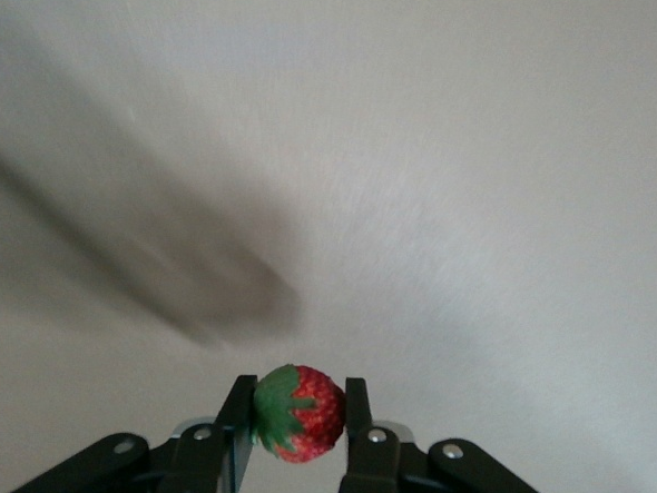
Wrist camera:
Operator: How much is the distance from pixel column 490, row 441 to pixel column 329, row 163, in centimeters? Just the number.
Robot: 18.5
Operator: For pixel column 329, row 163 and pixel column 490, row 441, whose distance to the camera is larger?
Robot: pixel column 490, row 441
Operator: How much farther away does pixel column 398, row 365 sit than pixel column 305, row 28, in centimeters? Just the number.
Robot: 5.8
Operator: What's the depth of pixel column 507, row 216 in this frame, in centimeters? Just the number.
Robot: 19.4
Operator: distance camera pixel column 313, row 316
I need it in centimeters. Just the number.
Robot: 19.1
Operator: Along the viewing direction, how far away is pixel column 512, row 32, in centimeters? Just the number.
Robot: 16.7
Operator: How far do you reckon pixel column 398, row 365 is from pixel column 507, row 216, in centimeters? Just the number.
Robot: 8.7
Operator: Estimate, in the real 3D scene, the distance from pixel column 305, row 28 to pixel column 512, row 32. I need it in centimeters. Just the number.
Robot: 8.1
